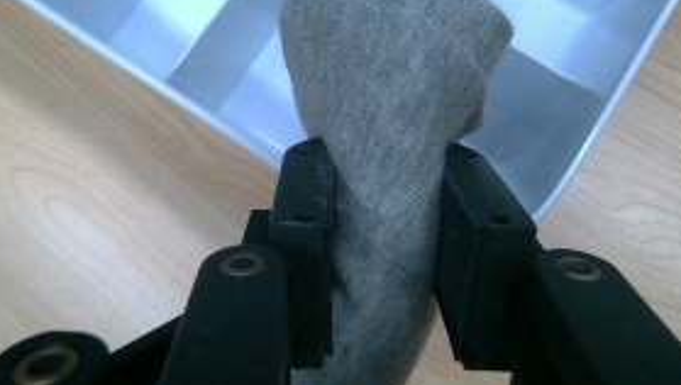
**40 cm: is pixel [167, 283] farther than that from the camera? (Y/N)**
N

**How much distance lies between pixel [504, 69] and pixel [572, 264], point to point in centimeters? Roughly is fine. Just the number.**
13

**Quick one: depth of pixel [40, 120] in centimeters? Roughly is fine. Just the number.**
24

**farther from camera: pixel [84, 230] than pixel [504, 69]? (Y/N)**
Y

